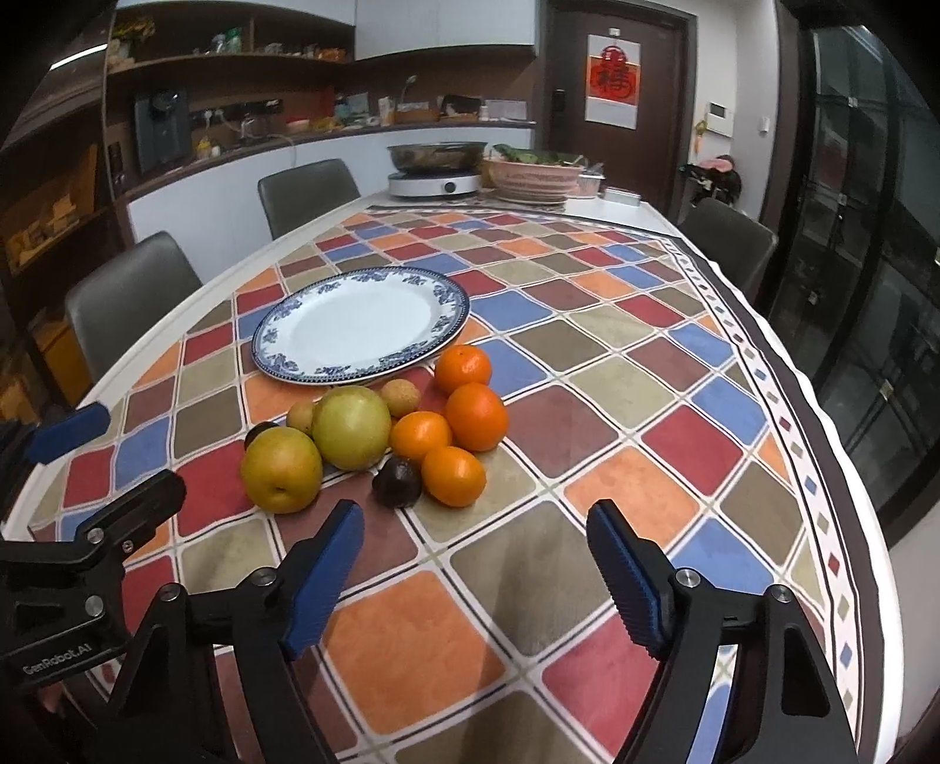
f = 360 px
Operator: Ignore everything else; how wide is the small orange seen at <452, 473>? Tell me briefly.
Robot: 35 mm, roughly.
Operator: Estimate the real-world distance between the small orange seen at <452, 473> and the blue-and-white plate seen at <363, 324>. Tell me briefly.
Robot: Somewhere around 212 mm.
